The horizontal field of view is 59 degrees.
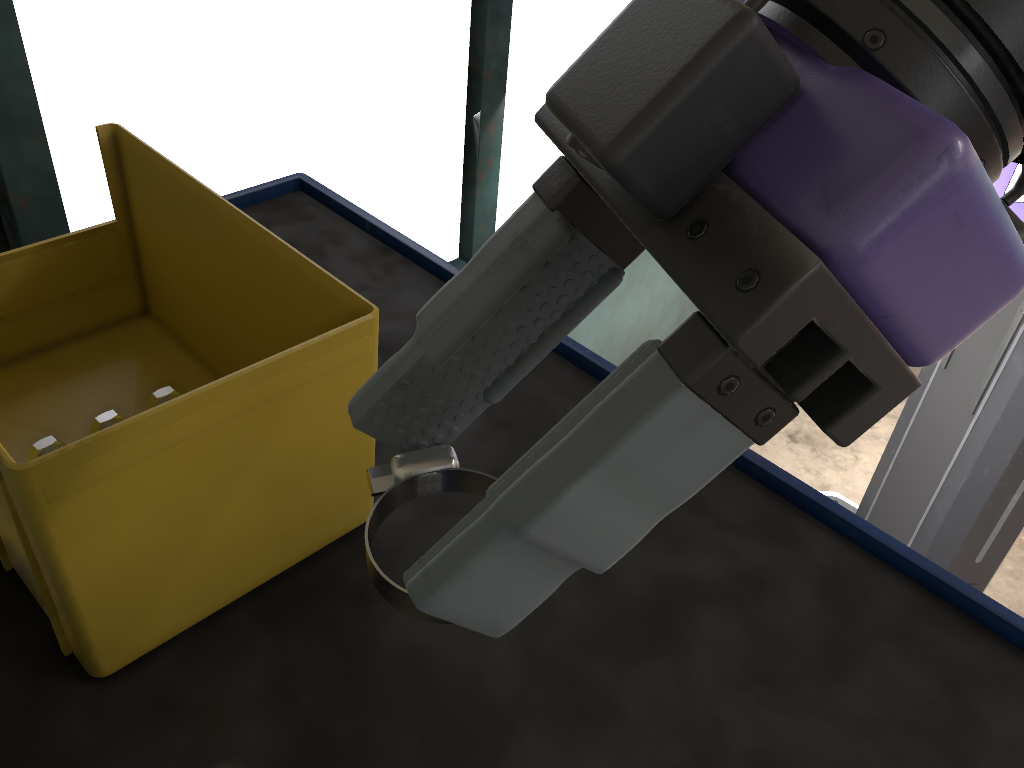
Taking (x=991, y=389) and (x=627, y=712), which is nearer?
(x=627, y=712)

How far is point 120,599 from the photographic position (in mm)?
354

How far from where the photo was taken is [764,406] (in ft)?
0.58

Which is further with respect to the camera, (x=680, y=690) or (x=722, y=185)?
(x=680, y=690)

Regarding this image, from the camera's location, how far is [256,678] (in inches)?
14.94

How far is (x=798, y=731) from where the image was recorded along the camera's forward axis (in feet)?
1.25

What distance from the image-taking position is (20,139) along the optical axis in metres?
0.77

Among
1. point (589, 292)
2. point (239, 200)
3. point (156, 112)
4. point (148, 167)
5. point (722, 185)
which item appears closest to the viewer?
point (722, 185)

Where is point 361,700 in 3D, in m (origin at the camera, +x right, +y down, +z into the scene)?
(-0.062, 0.130, 0.375)

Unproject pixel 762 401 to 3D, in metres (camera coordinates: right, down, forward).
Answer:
(0.048, 0.003, 0.176)

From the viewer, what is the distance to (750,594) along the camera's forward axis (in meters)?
0.44

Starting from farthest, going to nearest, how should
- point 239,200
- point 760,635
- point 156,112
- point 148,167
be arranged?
point 156,112 > point 239,200 > point 148,167 > point 760,635

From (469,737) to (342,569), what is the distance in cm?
10.3

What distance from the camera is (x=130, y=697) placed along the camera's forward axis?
1.208 feet

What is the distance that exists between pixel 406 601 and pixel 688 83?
0.422 ft

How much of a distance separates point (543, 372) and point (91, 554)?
0.965ft

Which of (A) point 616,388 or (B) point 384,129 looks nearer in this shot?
(A) point 616,388

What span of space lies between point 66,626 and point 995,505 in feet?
3.48

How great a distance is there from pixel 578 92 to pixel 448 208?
1.09m

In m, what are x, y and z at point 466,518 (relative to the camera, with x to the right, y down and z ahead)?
(-0.009, 0.028, 0.190)

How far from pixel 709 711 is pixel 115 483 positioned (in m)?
0.25

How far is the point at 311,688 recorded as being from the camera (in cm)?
37.8

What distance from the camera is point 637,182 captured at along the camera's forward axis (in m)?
0.16
